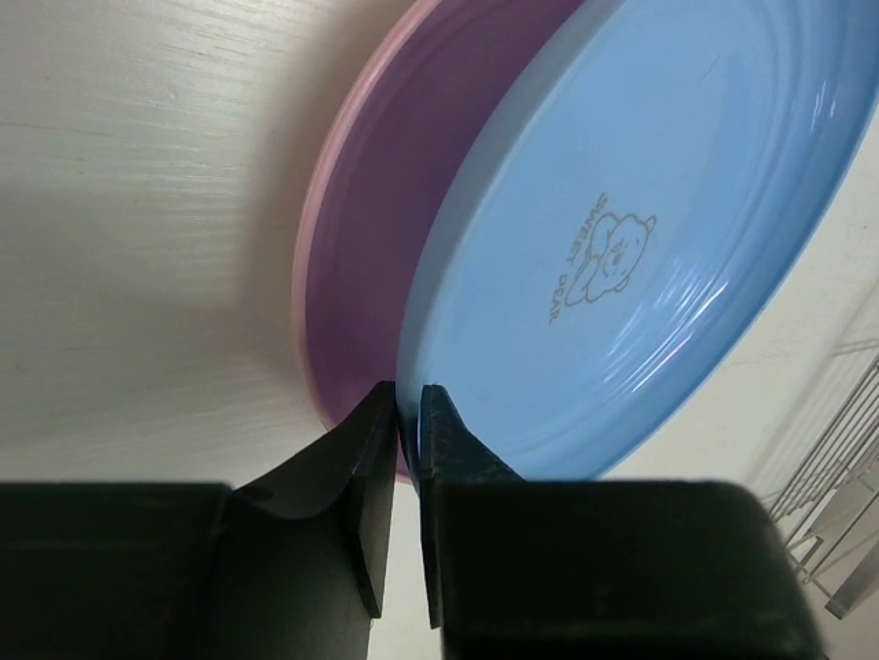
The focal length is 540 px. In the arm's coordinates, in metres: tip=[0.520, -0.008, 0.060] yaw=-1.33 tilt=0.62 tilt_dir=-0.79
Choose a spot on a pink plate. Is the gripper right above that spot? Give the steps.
Pink plate: at (431, 85)
Where the gripper would land: (354, 333)
Gap right in the picture ≈ 0.029 m
Gap up in the picture ≈ 0.072 m
Picture right, in the arm's axes = (cos(yaw), sin(yaw)) = (cos(-1.33), sin(-1.33)) = (0.238, -0.971)
Picture up, in the arm's axes = (-sin(yaw), cos(yaw)) = (0.971, 0.238)
Move = gap right × picture right + gap up × picture up = 0.029 × (0.238, -0.971) + 0.072 × (0.971, 0.238) = (0.077, -0.011) m
Target = tip + move = (0.520, -0.008) + (0.077, -0.011) = (0.597, -0.019) m
Distance to move = √(0.077² + (-0.011)²) = 0.078 m
Lined up (within 0.02 m)? 0.078 ≥ 0.02, so no
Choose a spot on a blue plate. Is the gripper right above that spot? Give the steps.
Blue plate: at (646, 186)
Where the gripper would land: (354, 333)
Gap right in the picture ≈ 0.096 m
Gap up in the picture ≈ 0.039 m
Picture right, in the arm's axes = (cos(yaw), sin(yaw)) = (cos(-1.33), sin(-1.33)) = (0.238, -0.971)
Picture up, in the arm's axes = (-sin(yaw), cos(yaw)) = (0.971, 0.238)
Move = gap right × picture right + gap up × picture up = 0.096 × (0.238, -0.971) + 0.039 × (0.971, 0.238) = (0.061, -0.084) m
Target = tip + move = (0.520, -0.008) + (0.061, -0.084) = (0.581, -0.092) m
Distance to move = √(0.061² + (-0.084)²) = 0.104 m
Lined up (within 0.02 m)? 0.104 ≥ 0.02, so no
